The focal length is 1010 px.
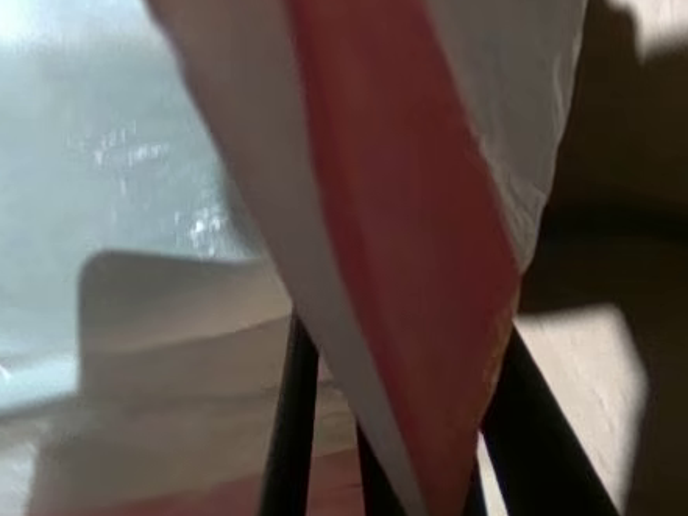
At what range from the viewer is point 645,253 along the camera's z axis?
48.5cm

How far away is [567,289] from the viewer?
19.44 inches

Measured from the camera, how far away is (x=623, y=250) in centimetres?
48.5

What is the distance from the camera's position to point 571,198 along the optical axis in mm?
484

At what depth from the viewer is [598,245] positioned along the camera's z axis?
19.12 inches

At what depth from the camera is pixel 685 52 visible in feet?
1.502

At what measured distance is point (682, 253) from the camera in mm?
483

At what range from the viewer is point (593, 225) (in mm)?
483

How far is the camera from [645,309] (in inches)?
19.40
